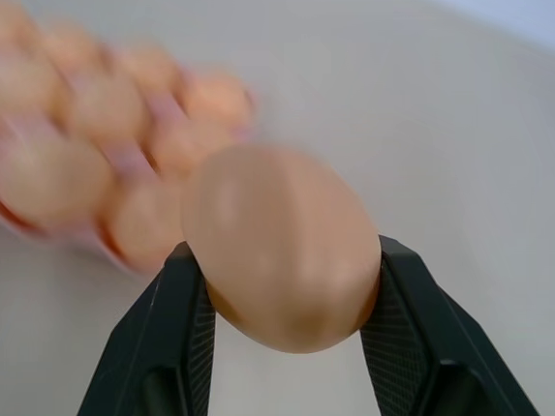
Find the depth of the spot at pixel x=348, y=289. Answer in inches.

2.8 inches

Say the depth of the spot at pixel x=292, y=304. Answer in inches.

2.7 inches

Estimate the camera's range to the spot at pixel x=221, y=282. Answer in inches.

2.8 inches

